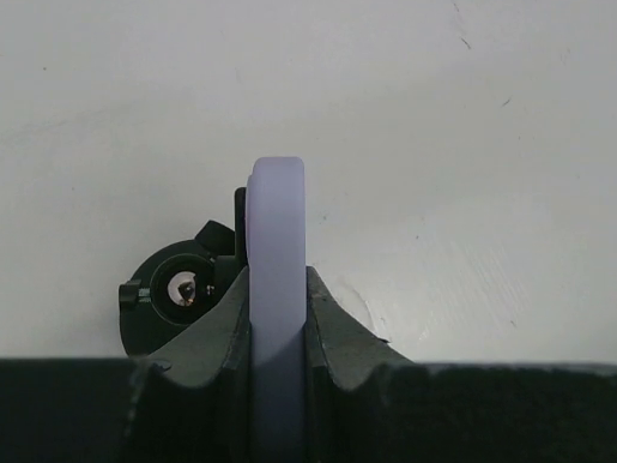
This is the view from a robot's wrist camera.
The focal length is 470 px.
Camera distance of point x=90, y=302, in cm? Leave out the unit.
33.2
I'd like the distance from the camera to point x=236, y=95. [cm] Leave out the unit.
38.3
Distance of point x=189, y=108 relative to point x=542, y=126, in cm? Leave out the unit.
30.0
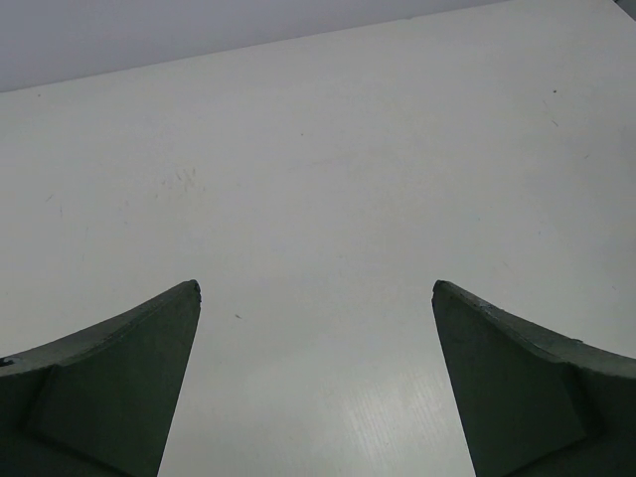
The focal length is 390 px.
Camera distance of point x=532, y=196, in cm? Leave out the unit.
51.2
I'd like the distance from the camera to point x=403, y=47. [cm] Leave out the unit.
63.7
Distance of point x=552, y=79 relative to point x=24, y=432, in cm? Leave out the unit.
75.3
